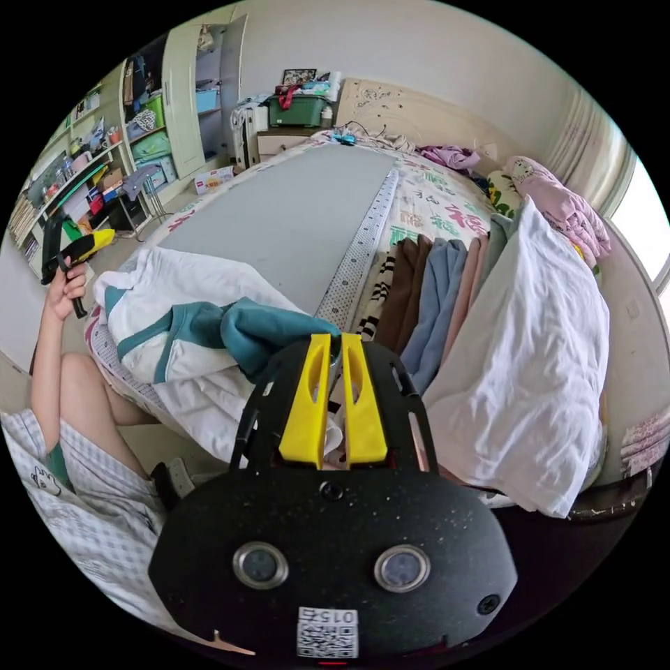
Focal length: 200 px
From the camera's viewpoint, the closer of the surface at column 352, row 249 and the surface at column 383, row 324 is the surface at column 383, row 324.
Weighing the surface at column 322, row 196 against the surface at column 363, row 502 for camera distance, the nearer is the surface at column 363, row 502.
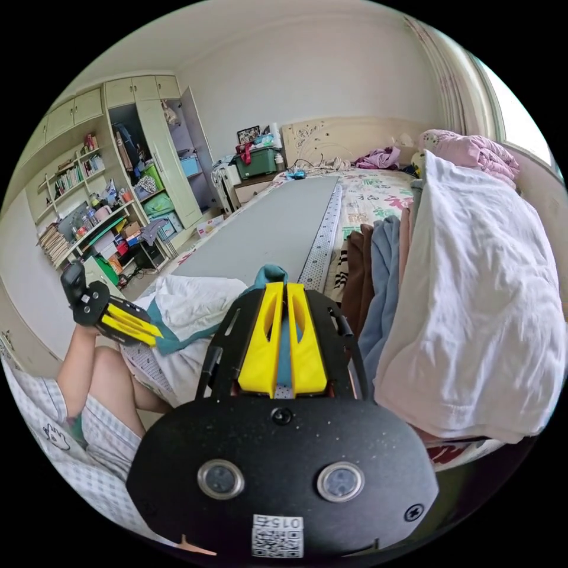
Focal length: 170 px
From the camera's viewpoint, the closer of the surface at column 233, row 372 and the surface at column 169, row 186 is the surface at column 233, row 372.
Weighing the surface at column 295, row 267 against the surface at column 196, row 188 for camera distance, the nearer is the surface at column 295, row 267.
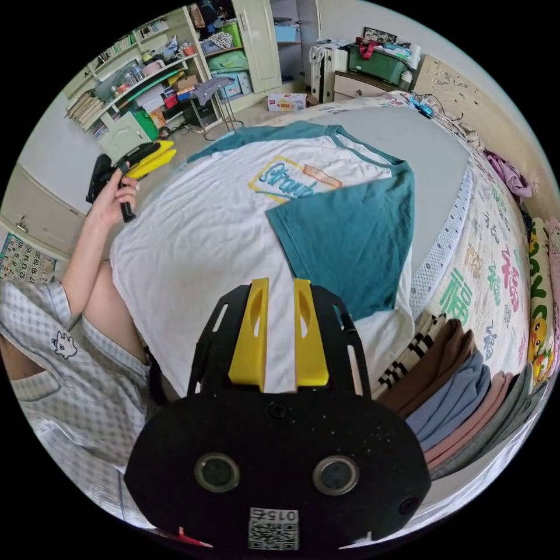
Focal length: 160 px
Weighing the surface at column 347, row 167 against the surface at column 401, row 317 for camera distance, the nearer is the surface at column 401, row 317.
